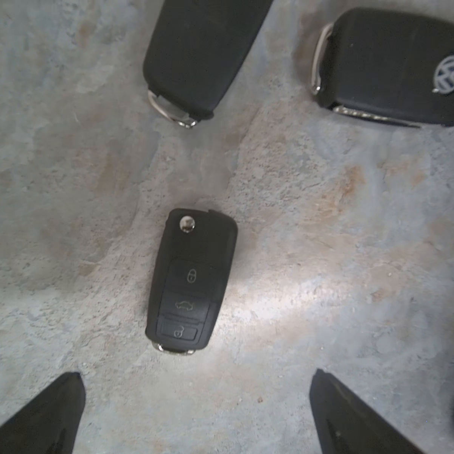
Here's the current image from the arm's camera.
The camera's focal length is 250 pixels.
Measured left/right from the fingertips, the black car key @ (194, 259) sits 0.2 cm to the left.
The black car key @ (194, 259) lies ahead of the gripper tips, along the gripper axis, by 3.0 cm.
From the wrist cam's viewpoint, getting the tool on the black car key @ (194, 259) means going up.
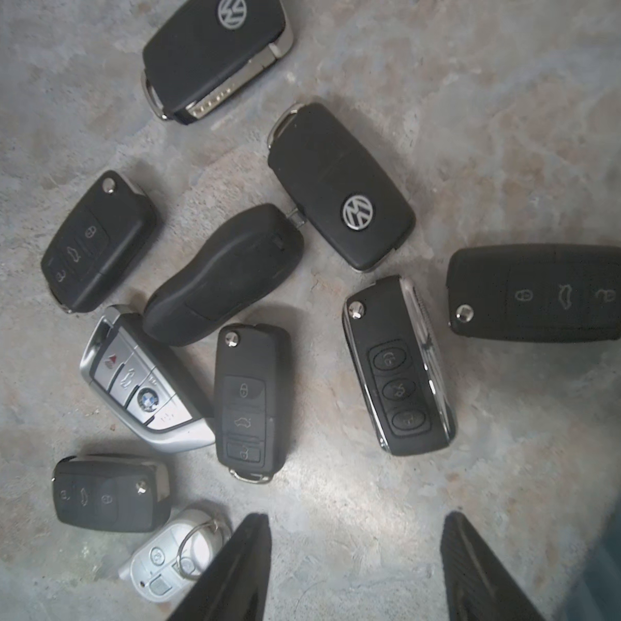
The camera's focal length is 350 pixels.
Measured left/right from the fingertips, the car key @ (528, 292) sits 6.4 cm to the right.
The car key @ (528, 292) lies ahead of the gripper tips, along the gripper axis, by 5.9 cm.
From the wrist cam's viewpoint, getting the tool on the black key @ (341, 190) means going up.
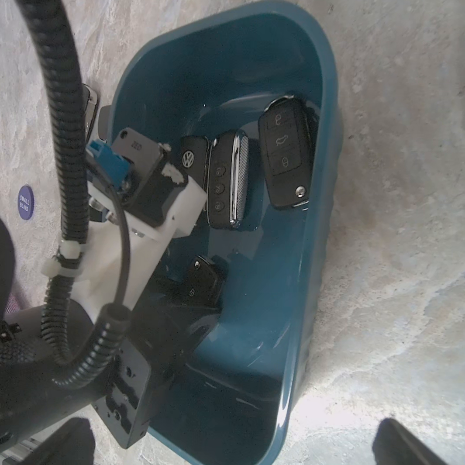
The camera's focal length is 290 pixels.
Measured left/right from the fingertips, the glossy teal storage box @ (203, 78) sits 2.2 cm to the left.
The black car key @ (282, 124) lies ahead of the gripper tips, along the gripper axis, by 14.6 cm.
From the wrist cam's viewpoint, getting the tool on the black car key @ (282, 124) means going up.
